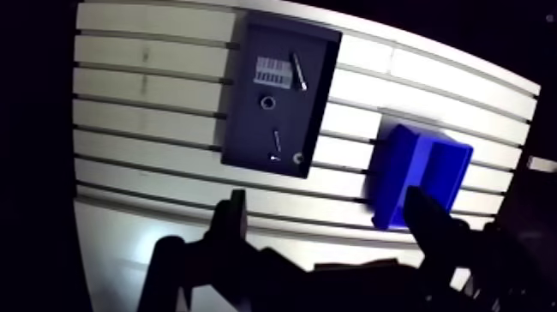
Euclidean the tray seen at (245, 122)–the spot at (345, 75)	15.6 centimetres.
Euclidean the white label seen at (270, 71)–the spot at (392, 161)	22.3 centimetres.
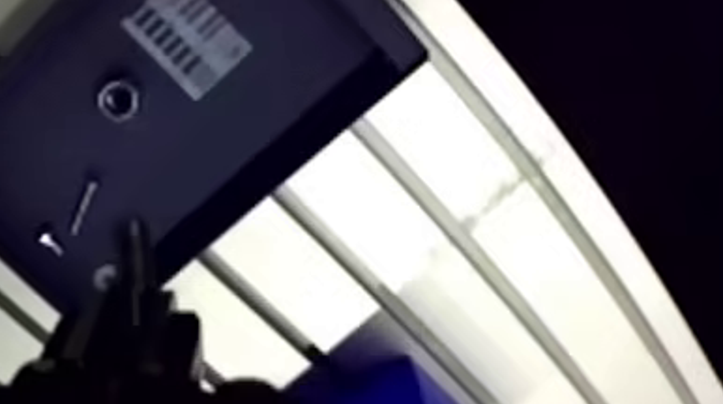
Euclidean the spot at (220, 137)–the spot at (72, 72)	7.5 centimetres.
Euclidean the spot at (602, 15)–the spot at (409, 285)	93.1 centimetres.
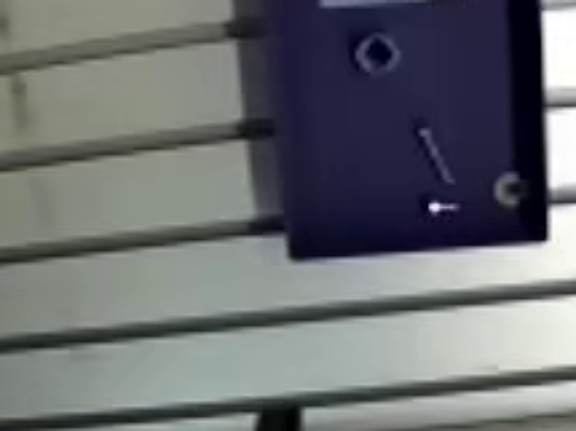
Euclidean the spot at (563, 362)–the shorter bolt seen at (435, 151)	13.8 centimetres.
Euclidean the dark tray seen at (317, 143)–the spot at (250, 65)	5.0 centimetres.
